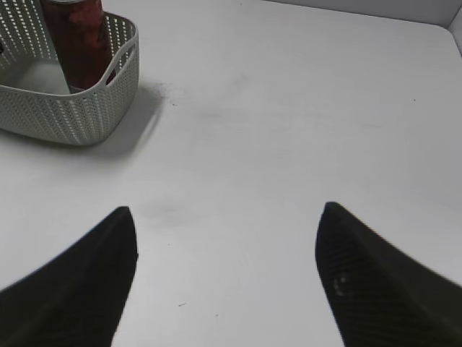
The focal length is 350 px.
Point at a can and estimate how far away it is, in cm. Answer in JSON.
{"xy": [76, 23], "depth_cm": 34.4}
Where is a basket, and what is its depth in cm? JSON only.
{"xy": [82, 118], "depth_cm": 35.3}
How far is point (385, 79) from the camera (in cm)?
51.3
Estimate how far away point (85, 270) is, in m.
0.080
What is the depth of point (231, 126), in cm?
43.9
